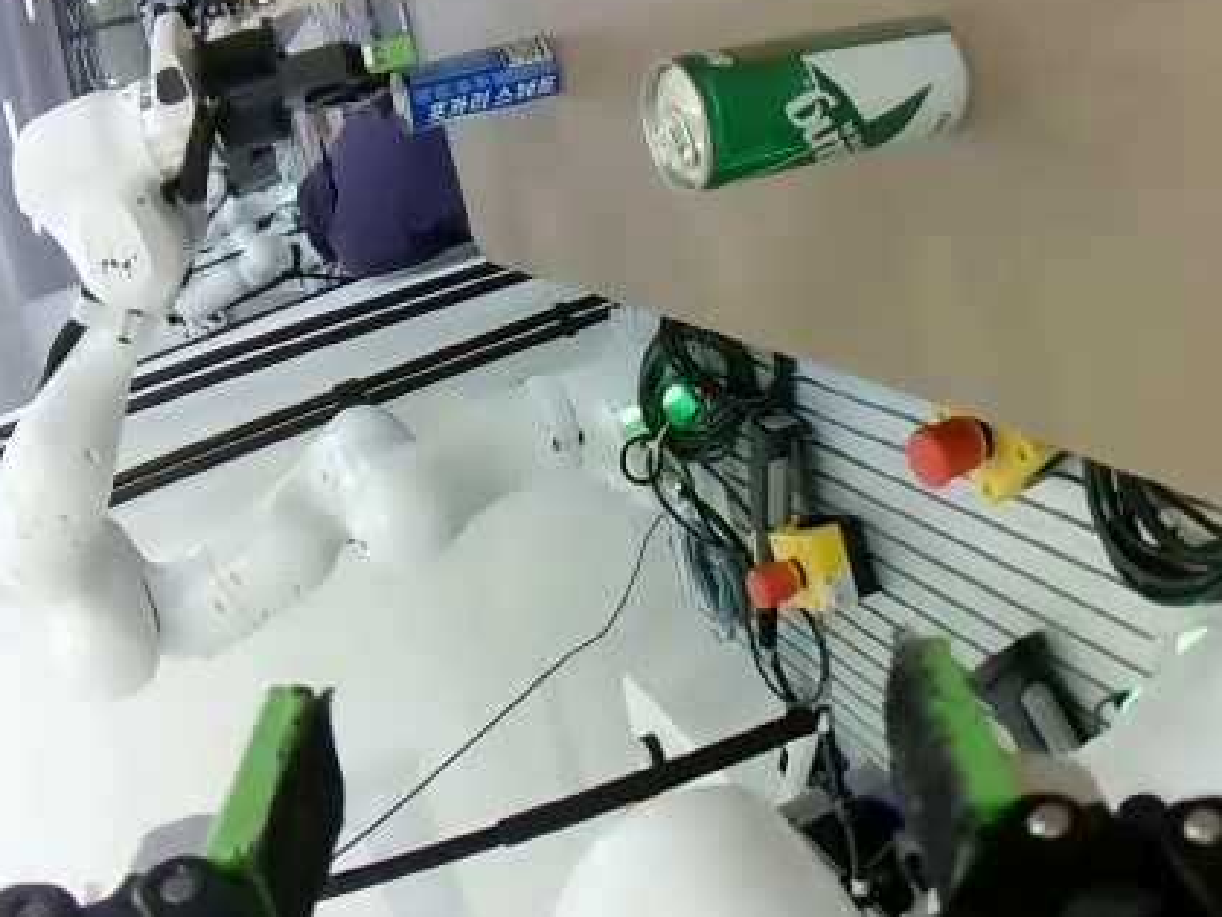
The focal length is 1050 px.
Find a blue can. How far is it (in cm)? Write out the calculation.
Location: (484, 85)
Endpoints: (404, 102), (556, 61)
Size in the image = sqrt((556 - 404)^2 + (102 - 61)^2) = 157 px
Actual size: about 12.8 cm
Distance from the camera = focal length * actual size / size in the image = 1050 * 12.8 / 157 = 85.6 cm
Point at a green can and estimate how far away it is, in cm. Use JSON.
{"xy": [807, 106], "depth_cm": 38.4}
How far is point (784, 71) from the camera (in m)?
0.380
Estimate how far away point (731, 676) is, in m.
1.317
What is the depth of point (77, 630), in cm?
89.6
